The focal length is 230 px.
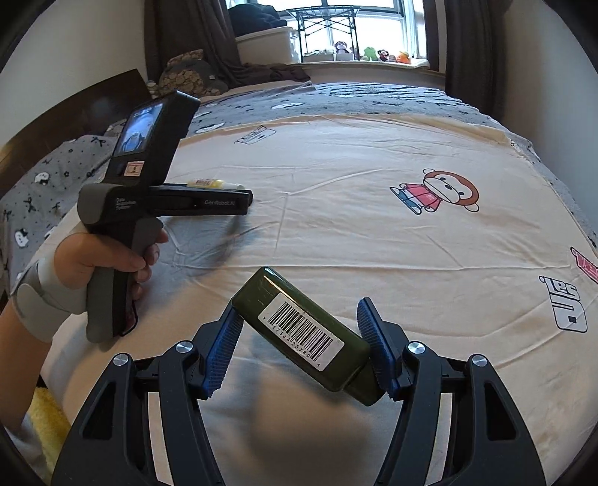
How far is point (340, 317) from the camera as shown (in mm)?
145

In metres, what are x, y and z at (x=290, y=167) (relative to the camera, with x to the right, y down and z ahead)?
(-0.012, -0.104, 0.306)

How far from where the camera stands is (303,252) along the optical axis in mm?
192

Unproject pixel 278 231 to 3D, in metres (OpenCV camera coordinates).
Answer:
(-0.019, -0.010, 0.215)

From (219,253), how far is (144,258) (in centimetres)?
7.1

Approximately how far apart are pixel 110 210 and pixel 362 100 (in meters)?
0.642

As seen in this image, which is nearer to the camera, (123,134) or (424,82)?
(123,134)

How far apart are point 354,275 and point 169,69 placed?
6.191 ft

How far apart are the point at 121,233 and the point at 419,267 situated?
22.4 centimetres

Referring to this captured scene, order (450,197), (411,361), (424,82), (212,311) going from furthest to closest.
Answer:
(424,82)
(450,197)
(212,311)
(411,361)

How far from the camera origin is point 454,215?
0.198m

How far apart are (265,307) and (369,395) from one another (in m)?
0.059

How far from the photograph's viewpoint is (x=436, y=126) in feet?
1.239

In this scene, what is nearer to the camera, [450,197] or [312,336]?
[312,336]

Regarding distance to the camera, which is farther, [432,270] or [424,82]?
[424,82]

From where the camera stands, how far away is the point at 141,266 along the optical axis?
151 mm

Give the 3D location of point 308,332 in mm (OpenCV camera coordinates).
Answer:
(4, 34, 85)

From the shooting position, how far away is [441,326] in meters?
0.125

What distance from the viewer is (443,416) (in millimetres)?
83

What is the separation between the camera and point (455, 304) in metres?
0.134

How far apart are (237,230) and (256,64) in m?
1.611

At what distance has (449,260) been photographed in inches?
6.36

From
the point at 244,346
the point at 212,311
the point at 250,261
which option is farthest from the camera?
the point at 250,261
